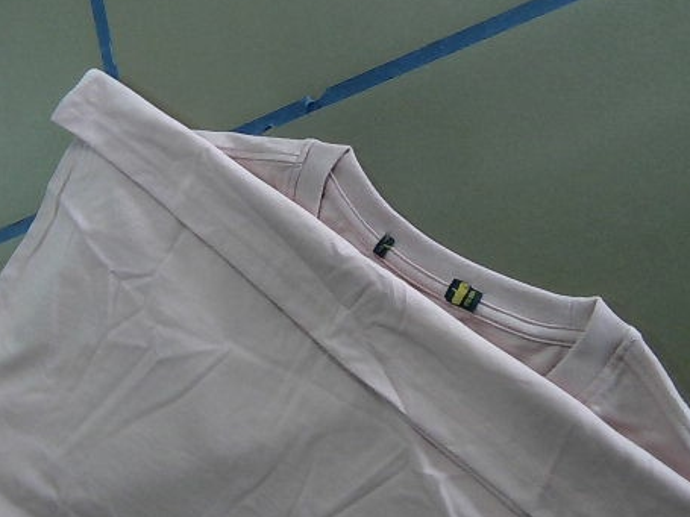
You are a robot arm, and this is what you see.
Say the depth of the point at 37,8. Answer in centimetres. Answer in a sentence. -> In this image, the depth of the point at 37,8 is roughly 48.7 centimetres.
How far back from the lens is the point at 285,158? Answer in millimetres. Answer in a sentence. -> In this image, the depth of the point at 285,158 is roughly 394 millimetres.
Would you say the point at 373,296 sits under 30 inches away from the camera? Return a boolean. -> true
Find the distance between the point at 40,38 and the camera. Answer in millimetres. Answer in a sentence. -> The point at 40,38 has a depth from the camera of 483 millimetres.
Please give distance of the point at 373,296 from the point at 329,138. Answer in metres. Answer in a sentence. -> From the point at 373,296 to the point at 329,138 it is 0.095 metres.
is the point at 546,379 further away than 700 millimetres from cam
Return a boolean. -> false
